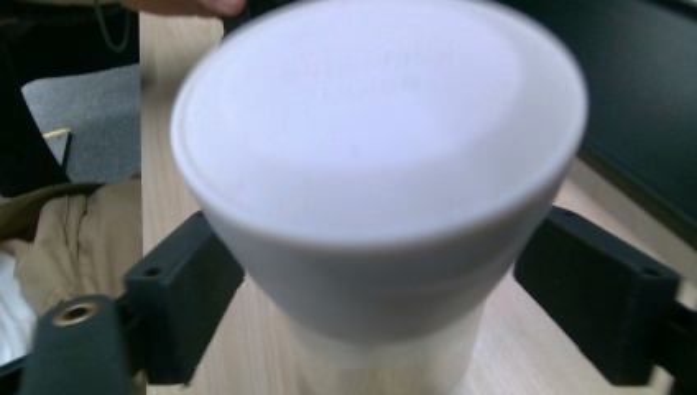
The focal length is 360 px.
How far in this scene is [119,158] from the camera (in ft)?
3.827

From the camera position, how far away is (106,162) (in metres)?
1.165

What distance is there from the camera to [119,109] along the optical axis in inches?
53.36

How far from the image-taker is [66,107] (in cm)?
140.0

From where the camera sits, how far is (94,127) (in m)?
1.300

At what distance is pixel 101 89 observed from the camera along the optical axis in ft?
4.798

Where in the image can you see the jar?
[378,188]

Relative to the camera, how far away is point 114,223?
158 millimetres

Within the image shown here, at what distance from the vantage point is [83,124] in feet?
4.323
